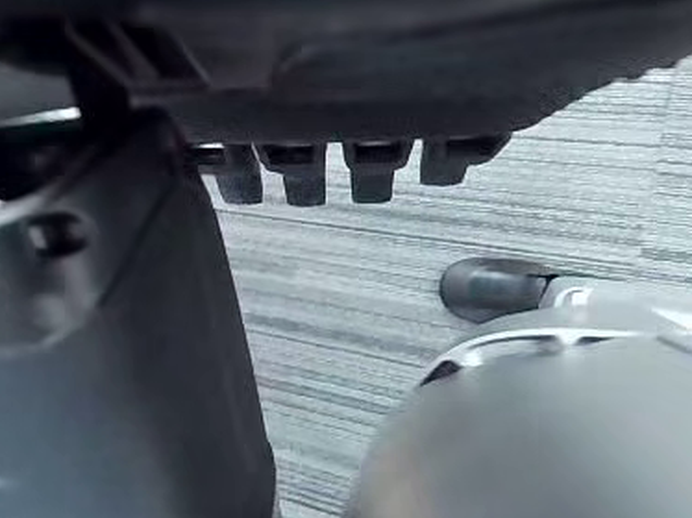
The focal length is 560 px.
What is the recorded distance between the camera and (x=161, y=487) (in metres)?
0.060

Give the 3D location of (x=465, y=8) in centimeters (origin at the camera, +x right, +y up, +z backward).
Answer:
(1.1, 2.2, -5.1)

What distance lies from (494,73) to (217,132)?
3.5cm

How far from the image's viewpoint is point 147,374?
5.8cm

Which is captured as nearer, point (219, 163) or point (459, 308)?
point (219, 163)

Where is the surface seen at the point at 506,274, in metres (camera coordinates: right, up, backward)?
(0.160, -0.016, -0.567)

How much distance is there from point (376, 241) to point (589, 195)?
216 millimetres

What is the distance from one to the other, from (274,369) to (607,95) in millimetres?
448

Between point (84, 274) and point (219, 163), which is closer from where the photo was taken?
point (84, 274)

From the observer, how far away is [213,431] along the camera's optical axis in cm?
6.7

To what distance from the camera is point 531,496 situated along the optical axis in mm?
126

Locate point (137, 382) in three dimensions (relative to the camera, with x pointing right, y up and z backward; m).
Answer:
(-0.022, -0.013, -0.057)

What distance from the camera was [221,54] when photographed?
0.182 feet

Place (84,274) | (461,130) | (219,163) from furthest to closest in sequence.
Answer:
1. (219,163)
2. (461,130)
3. (84,274)

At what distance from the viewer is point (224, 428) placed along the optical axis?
7.0 cm

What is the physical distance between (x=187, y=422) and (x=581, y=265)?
552mm

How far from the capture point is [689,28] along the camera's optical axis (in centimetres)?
5.9

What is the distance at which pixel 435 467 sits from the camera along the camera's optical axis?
0.138 metres

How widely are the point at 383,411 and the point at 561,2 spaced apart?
0.569 meters

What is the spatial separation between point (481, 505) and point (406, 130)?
8.8cm

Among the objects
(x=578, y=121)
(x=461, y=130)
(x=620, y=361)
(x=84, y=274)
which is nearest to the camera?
(x=84, y=274)

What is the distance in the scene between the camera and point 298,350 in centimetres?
62.2

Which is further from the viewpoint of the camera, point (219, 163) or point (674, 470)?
point (674, 470)
